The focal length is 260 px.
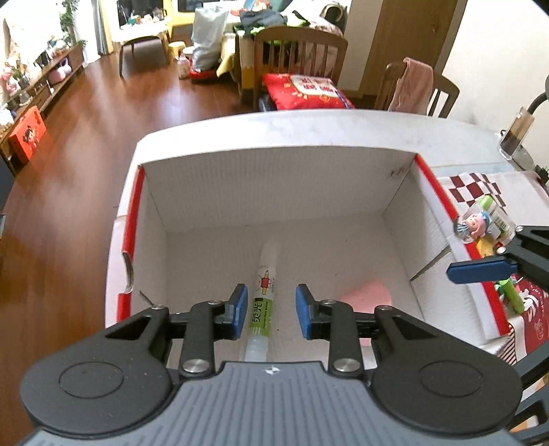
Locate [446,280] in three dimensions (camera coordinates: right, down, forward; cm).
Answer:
(17.1, 4.9, 20.6)

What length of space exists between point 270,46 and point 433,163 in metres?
1.415

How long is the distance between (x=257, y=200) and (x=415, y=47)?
2628mm

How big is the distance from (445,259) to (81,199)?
163.1 cm

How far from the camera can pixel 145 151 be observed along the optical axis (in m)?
0.361

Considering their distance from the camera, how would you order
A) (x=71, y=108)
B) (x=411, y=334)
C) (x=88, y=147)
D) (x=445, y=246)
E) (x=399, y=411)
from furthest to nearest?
1. (x=71, y=108)
2. (x=88, y=147)
3. (x=445, y=246)
4. (x=411, y=334)
5. (x=399, y=411)

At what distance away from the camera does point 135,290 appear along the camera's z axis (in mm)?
150

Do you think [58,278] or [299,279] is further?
[58,278]

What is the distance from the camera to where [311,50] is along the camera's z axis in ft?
4.348

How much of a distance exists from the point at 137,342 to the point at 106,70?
375.1 centimetres

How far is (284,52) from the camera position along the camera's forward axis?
135.8cm

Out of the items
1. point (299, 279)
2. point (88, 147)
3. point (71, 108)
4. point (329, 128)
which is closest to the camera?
point (299, 279)

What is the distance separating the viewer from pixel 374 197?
0.287 metres

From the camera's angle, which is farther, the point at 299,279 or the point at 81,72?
the point at 81,72

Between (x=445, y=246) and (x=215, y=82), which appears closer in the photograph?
(x=445, y=246)

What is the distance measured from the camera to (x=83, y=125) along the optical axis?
5.305ft

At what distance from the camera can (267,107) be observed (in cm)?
101.7

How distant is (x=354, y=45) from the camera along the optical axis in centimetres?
163.5

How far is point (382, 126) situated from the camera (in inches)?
18.13

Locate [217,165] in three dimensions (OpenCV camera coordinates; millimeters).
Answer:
(-48, -56, 217)

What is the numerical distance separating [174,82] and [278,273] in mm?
2488

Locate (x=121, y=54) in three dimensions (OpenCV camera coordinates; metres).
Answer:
(-1.689, -1.962, 2.008)

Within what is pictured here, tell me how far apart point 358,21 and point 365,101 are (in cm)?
81.3
